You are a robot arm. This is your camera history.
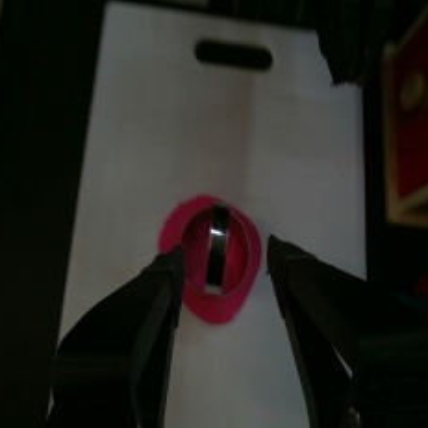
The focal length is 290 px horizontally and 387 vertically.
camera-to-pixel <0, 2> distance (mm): 313
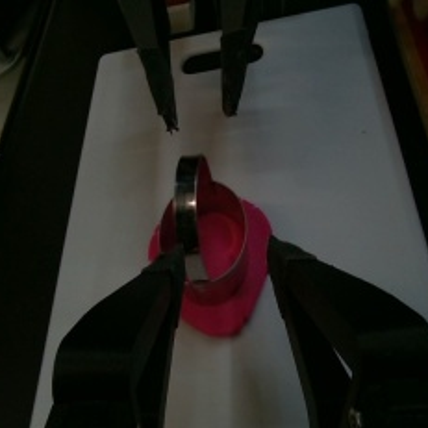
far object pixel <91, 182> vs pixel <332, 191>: pixel <91, 182>
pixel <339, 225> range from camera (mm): 210
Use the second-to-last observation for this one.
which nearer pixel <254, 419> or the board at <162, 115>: pixel <254, 419>
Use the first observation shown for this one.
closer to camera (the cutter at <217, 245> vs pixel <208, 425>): cutter at <217, 245>
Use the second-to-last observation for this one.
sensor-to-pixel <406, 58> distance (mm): 294
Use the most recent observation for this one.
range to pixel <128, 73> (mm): 318
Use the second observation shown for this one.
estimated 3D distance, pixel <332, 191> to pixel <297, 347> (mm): 133
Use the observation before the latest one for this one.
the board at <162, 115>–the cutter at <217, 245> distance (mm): 138
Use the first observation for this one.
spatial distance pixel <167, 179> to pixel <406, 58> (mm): 256
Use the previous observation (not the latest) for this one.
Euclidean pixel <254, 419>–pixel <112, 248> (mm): 169
